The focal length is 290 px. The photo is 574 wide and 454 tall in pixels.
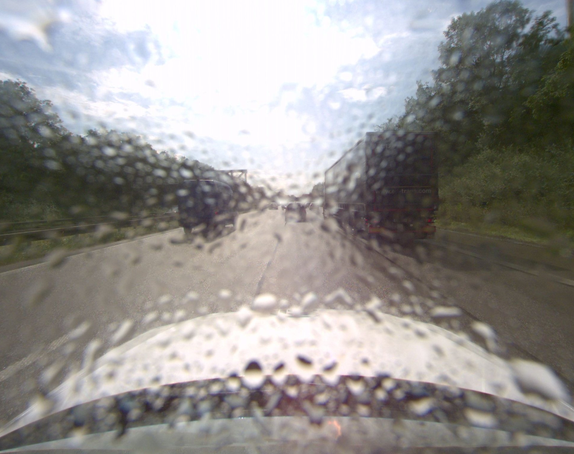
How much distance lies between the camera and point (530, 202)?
14.5m

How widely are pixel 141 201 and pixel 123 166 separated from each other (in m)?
12.7

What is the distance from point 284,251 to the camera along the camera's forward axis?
9.44 metres

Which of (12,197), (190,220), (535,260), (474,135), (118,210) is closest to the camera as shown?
(535,260)

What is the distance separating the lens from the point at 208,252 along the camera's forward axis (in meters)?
9.14

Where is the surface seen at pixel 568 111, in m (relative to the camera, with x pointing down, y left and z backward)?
(-6.48, -16.01, -15.73)

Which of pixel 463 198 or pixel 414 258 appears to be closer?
pixel 414 258

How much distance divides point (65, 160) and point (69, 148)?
2.15 m

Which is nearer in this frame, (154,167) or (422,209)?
(422,209)

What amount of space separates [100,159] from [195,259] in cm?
6370

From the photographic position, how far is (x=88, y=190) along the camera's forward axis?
52.9m

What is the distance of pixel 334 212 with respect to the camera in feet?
67.2

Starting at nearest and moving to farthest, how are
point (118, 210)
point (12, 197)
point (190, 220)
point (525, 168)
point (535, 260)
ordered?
point (535, 260), point (190, 220), point (525, 168), point (12, 197), point (118, 210)

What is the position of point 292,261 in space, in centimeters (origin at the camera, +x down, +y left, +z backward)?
(87, -14, -778)

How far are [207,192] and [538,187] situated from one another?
16202 mm

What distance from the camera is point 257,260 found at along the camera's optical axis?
26.0 ft

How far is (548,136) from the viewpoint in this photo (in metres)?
19.0

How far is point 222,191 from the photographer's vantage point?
14828 millimetres

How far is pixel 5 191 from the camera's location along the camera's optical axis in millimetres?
36032

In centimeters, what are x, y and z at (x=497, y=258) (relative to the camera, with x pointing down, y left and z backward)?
(80, -563, -778)

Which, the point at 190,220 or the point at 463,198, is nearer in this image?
the point at 190,220

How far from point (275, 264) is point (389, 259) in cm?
303

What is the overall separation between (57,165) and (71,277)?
182 ft
